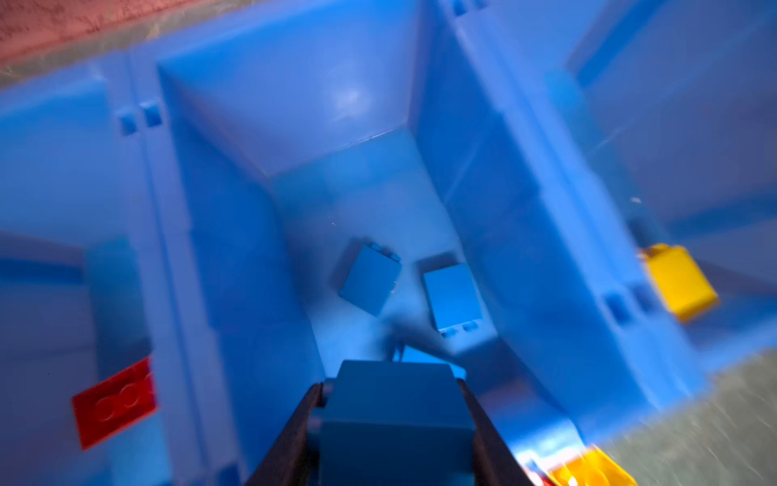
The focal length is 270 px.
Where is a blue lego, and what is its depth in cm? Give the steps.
Position in the image: (373, 274)
Endpoints: (358, 306), (384, 254)
Span in the image = sqrt((384 - 358)**2 + (306 - 254)**2) = 58 px
Physical span ~ 3.8 cm
Distance from the camera = focal length * physical span / span in the image = 270 * 3.8 / 58 = 17.7 cm
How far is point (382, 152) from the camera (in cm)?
22.5
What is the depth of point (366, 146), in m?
0.226
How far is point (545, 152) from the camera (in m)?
0.108
